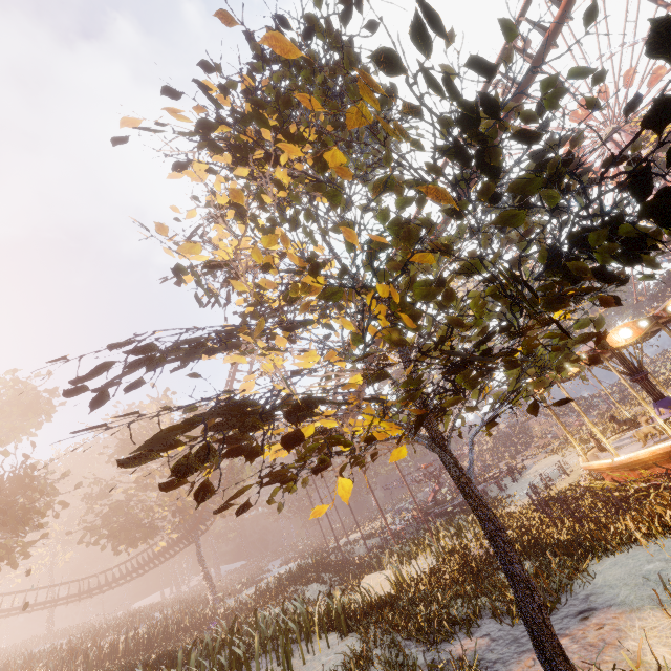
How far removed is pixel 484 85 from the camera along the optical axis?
14.2 meters

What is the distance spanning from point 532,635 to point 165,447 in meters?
3.52

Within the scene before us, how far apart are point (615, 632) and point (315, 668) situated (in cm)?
575

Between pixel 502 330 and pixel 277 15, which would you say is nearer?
pixel 502 330

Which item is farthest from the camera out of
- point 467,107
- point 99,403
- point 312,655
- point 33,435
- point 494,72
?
point 33,435

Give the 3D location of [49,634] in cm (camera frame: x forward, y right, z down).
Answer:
(4400, -3747, 3926)

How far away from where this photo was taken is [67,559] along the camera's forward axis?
56094 millimetres

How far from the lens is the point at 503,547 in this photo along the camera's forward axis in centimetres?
313

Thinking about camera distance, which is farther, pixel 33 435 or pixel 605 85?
pixel 605 85

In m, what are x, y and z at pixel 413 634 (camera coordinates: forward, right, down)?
(6.36, 1.48, 5.67)

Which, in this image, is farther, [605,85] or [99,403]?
[605,85]

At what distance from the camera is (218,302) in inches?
79.2

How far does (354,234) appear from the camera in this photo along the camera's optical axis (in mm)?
1593

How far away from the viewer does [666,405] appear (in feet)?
43.6

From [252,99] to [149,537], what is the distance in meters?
35.4

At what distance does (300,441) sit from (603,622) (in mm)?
5487

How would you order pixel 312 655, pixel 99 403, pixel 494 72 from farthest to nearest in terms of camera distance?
pixel 312 655
pixel 99 403
pixel 494 72

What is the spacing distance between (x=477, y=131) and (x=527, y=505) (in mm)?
21751

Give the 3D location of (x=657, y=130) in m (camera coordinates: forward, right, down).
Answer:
(1.56, 1.50, -0.95)

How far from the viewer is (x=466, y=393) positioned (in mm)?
3289

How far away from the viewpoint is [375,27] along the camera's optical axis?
3.71 metres

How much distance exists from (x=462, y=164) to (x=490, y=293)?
2.90ft

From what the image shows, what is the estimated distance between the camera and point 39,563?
49.1 metres
